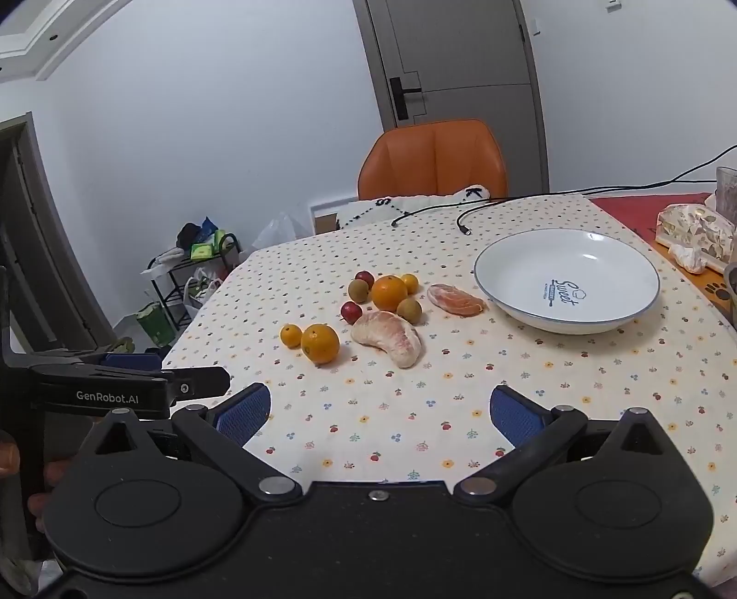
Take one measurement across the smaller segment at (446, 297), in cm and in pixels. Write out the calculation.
Actual span ~ 6.5 cm
Opposite edges: (427, 289), (480, 313)
Span in pixels = sqrt((480 - 427)**2 + (313 - 289)**2) = 58 px
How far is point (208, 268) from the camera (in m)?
1.852
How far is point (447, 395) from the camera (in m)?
0.270
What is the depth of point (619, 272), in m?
0.324
